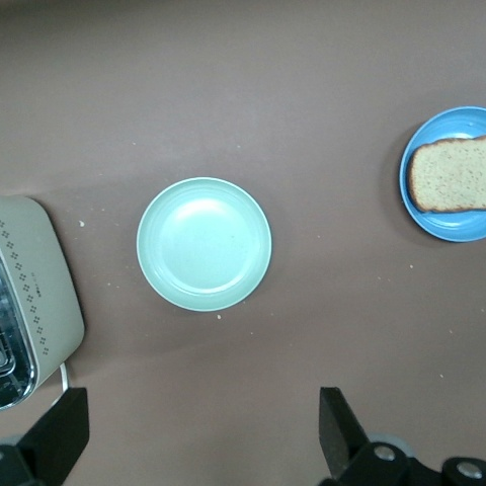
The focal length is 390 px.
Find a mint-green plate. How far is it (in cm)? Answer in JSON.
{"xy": [204, 243], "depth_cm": 59.8}
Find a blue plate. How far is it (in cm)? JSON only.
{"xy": [465, 225], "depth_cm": 60.3}
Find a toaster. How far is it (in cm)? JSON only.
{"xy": [45, 294], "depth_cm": 49.8}
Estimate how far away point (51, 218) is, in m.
0.593
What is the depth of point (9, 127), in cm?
57.6
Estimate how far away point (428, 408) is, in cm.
64.6
